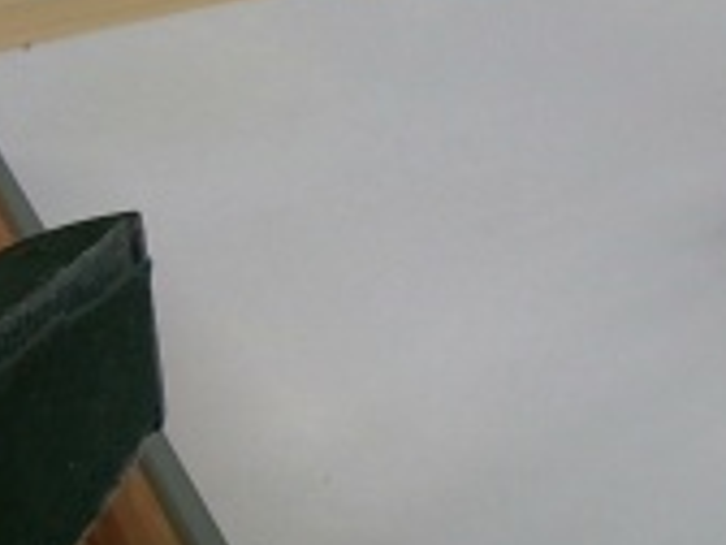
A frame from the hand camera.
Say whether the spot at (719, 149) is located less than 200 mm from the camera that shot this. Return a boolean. False
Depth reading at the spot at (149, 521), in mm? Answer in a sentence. The photo places the spot at (149, 521) at a depth of 183 mm.
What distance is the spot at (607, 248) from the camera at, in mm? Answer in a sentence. The camera's distance to the spot at (607, 248) comes out to 341 mm.
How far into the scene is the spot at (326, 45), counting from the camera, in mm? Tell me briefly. The depth of the spot at (326, 45) is 431 mm.
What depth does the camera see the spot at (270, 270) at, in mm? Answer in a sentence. The spot at (270, 270) lies at roughly 331 mm from the camera.
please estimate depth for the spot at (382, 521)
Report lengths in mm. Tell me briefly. The camera depth at the spot at (382, 521) is 265 mm.
